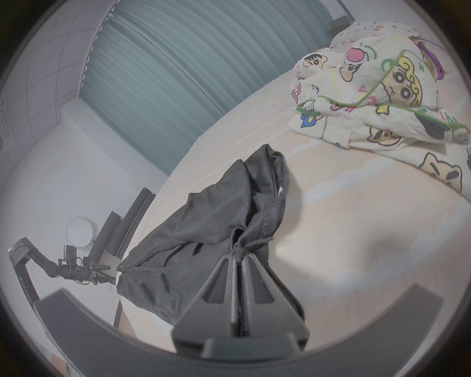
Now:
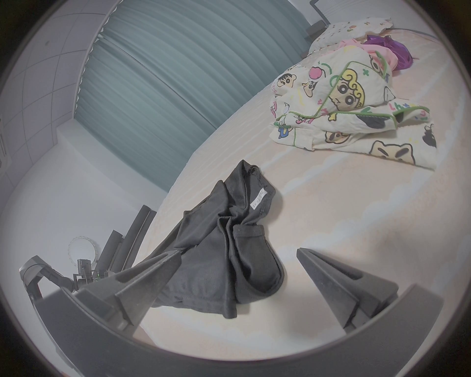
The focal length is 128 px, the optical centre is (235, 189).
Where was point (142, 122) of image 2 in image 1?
[149, 103]
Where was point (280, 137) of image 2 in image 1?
[302, 126]
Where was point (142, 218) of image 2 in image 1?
[141, 200]
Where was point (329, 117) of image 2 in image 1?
[377, 109]
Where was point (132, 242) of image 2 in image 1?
[130, 224]
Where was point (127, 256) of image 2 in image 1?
[124, 237]
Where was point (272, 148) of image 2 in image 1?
[291, 138]
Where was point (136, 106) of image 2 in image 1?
[143, 86]
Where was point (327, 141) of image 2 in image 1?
[369, 139]
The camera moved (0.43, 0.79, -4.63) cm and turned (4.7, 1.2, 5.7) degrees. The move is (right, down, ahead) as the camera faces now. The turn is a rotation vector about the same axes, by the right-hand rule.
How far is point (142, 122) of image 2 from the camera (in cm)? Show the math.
Same point in image 1: (149, 103)
Lens distortion: too large to triangulate
Depth ≈ 145.5 cm
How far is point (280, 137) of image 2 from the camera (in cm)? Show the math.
Same point in image 1: (302, 126)
Lens distortion: too large to triangulate
Depth ≈ 21.5 cm
